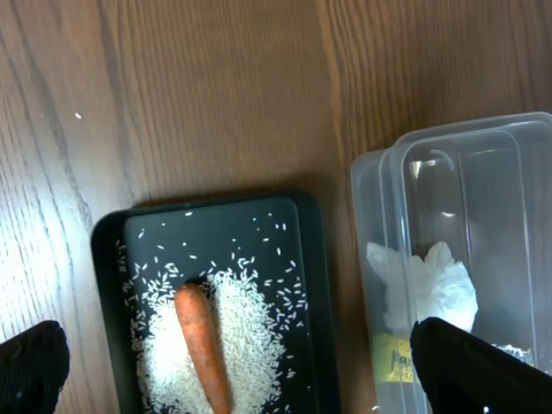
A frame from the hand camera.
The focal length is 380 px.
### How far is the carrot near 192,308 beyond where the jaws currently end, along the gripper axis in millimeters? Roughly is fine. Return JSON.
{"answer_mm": 177}

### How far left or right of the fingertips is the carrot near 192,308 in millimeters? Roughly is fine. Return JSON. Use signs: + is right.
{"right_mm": -37}

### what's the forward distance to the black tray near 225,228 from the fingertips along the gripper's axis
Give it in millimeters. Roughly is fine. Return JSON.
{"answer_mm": 226}

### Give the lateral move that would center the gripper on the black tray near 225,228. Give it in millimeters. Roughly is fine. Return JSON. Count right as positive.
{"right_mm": -10}

